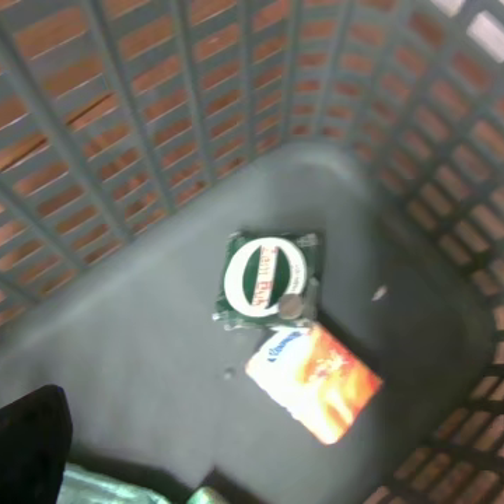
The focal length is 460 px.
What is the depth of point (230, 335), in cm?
31.8
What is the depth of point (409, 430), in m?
0.30
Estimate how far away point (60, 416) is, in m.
0.10
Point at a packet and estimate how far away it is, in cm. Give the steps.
Pixel: (304, 368)
Opposite edges: (270, 338), (356, 415)
Apparent size = sqrt((356 - 270)^2 + (415 - 338)^2) = 115 px
True size ≈ 7.2 cm
Distance = focal length * true size / apparent size = 460 * 7.2 / 115 = 28.8 cm
